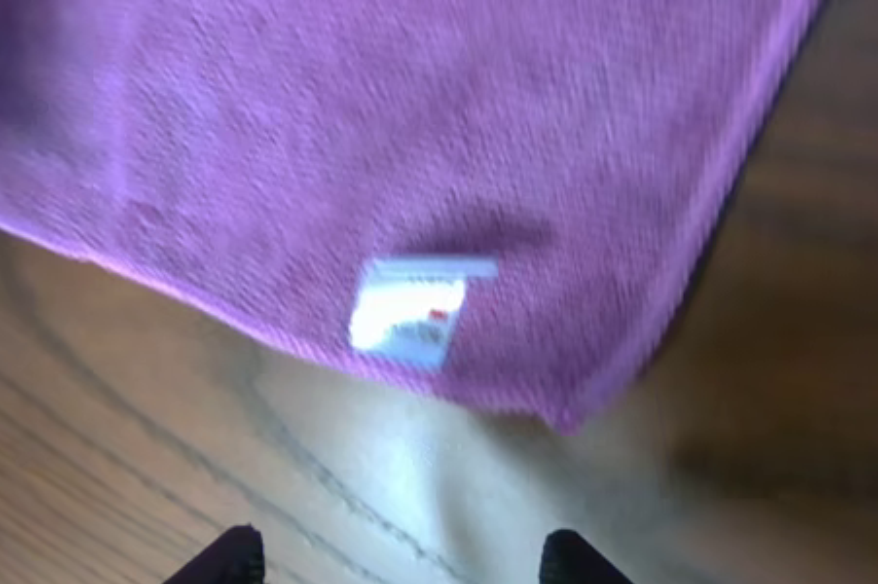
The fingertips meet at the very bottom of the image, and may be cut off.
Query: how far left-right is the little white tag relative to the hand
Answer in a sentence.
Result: The lateral offset of the little white tag from the gripper fingertips is 0.2 cm right.
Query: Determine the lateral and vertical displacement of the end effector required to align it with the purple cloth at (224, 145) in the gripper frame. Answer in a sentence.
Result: The alignment correction needed for the purple cloth at (224, 145) in the gripper's frame is 4.0 cm left and 5.3 cm up.
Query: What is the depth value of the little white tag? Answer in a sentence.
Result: From where the picture was taken, the little white tag is about 12.4 cm away.
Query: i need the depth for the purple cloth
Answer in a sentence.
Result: In camera coordinates, the purple cloth has a depth of 14.3 cm.
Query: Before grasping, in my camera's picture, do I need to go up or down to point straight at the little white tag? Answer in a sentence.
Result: In the camera picture, the vertical way to aim at the little white tag is up.
